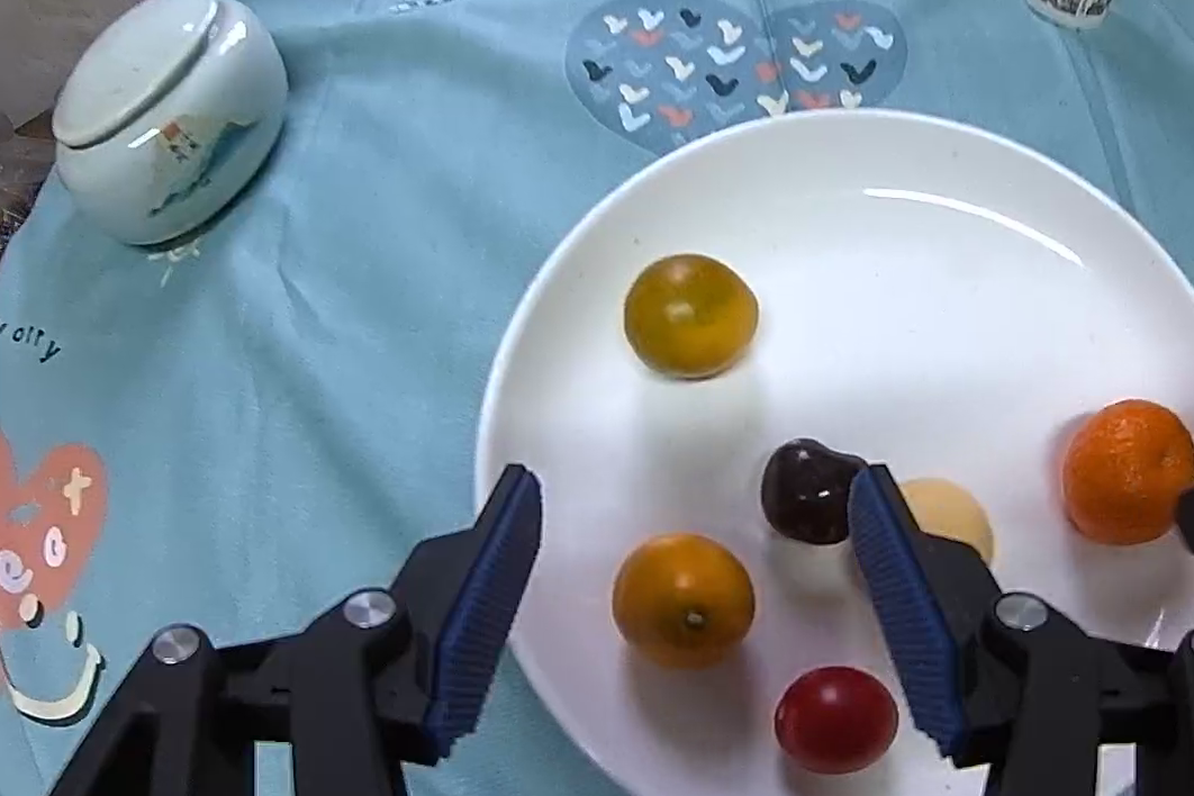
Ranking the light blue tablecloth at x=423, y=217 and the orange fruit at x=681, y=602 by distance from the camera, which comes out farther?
The light blue tablecloth

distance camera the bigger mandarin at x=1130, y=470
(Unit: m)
0.169 metres

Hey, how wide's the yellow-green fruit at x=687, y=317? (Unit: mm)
42 millimetres

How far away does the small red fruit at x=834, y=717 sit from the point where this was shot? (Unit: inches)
5.9 inches

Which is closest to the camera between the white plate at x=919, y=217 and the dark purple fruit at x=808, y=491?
The dark purple fruit

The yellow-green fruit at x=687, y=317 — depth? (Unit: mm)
203 millimetres

